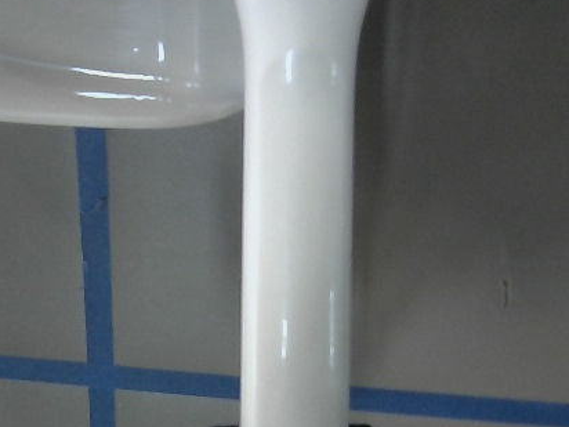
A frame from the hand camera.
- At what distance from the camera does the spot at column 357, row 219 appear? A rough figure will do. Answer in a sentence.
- The depth of the spot at column 357, row 219 is 9 inches.
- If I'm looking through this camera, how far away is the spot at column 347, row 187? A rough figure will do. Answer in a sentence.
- The distance from the camera to the spot at column 347, row 187 is 5 inches.
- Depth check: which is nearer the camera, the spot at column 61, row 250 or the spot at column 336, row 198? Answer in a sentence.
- Looking at the spot at column 61, row 250 and the spot at column 336, row 198, what sits nearer the lens is the spot at column 336, row 198.
